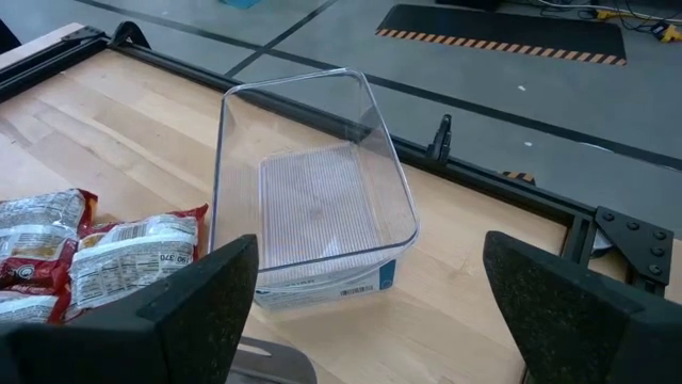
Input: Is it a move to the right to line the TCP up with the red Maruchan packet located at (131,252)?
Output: No.
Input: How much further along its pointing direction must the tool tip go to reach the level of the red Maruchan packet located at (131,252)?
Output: It's 18.5 cm.
